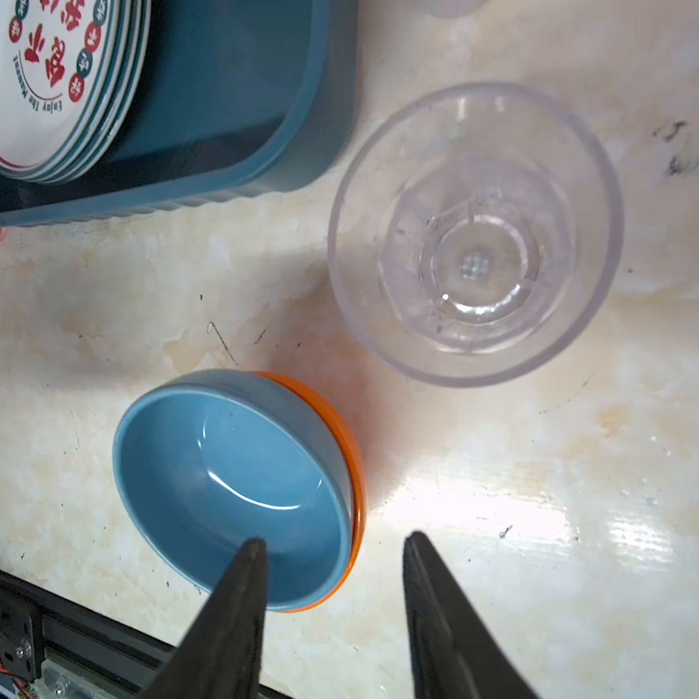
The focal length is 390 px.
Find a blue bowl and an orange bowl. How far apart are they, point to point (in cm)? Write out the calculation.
Blue bowl: at (226, 455), depth ≈ 21.4 cm
Orange bowl: at (331, 423), depth ≈ 17.7 cm
Gap in the image plane ≈ 6.2 cm
Depth gap = 21.4 − 17.7 = 3.7 cm
Total distance = √(gap in the image plane² + depth gap²) = √(6.2² + 3.7²) = 7.2 cm
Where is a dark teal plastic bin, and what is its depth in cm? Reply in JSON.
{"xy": [238, 122], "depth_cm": 24.9}
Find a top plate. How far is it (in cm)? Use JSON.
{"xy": [32, 47], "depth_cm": 29.4}
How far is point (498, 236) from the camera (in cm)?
19.4
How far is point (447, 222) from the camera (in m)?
0.202
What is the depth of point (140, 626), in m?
0.325
